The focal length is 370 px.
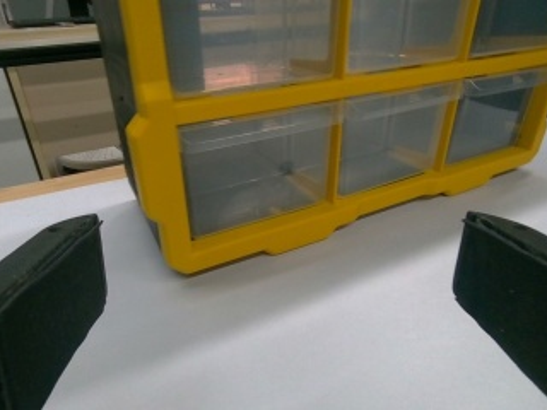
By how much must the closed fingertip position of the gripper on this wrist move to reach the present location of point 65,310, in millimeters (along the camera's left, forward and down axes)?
(41, -42, 14)

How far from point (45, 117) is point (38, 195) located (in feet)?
3.368

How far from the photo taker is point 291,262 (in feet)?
0.893

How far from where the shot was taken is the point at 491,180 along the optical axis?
39.4 cm

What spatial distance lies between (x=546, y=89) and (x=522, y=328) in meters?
0.384

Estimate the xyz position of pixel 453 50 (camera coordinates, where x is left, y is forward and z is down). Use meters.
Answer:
(-0.139, 0.301, -0.121)

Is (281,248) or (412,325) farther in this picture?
(281,248)

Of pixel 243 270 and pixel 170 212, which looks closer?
pixel 170 212

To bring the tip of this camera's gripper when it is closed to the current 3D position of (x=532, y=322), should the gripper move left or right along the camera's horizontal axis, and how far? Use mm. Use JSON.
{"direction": "right", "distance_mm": 51}

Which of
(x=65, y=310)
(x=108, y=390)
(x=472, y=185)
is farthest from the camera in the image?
(x=472, y=185)

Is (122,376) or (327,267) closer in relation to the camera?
(122,376)

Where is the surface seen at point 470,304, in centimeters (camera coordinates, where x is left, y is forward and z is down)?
(-4.6, 9.2, 2.4)

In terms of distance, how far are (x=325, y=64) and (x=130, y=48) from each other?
0.415 feet

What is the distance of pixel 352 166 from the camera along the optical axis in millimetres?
301

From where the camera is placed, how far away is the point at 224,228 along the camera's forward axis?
262mm

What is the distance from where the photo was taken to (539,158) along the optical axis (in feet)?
1.459

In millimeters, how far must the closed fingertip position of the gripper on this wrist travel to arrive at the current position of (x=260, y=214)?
159

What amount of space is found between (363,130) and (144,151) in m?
0.170

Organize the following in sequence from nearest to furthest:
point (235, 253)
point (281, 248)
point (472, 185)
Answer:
point (235, 253) → point (281, 248) → point (472, 185)

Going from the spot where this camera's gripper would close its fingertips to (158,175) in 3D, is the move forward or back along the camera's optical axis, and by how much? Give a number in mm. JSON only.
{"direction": "forward", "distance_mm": 90}

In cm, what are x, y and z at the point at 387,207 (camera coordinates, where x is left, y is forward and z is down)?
(-10.1, 34.4, 0.2)

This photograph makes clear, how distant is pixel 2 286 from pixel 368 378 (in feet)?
0.578

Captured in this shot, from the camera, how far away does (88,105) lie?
1.252 meters

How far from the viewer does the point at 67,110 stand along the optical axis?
1224mm

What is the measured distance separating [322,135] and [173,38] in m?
0.123

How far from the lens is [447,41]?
295mm

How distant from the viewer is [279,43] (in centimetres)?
22.6
